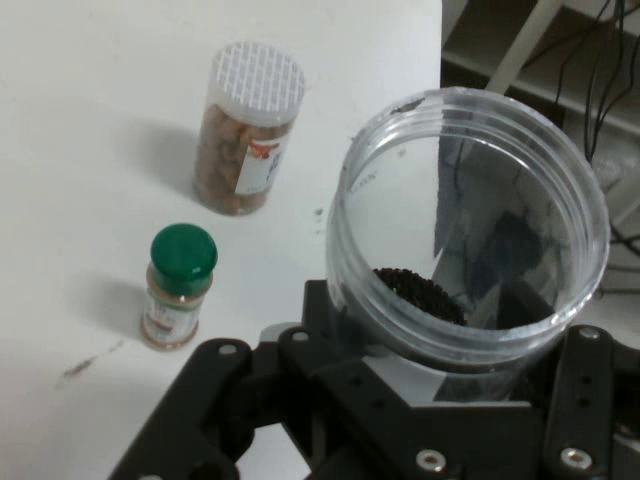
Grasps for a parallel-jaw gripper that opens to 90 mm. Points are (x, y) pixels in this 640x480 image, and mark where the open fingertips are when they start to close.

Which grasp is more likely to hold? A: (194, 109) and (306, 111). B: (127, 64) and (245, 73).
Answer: A

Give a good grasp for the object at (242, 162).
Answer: [[190, 88], [309, 124]]

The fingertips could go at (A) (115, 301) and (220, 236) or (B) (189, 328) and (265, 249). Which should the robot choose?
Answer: A

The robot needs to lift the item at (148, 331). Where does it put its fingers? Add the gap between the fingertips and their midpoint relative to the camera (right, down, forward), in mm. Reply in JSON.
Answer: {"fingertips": [[127, 267], [228, 285]], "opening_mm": 58, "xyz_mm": [-83, 22, 354]}

